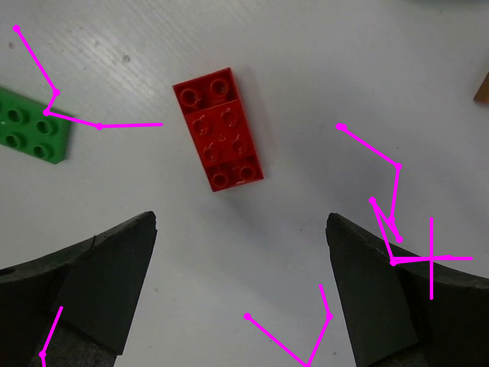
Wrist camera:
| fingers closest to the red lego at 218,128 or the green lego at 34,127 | The red lego |
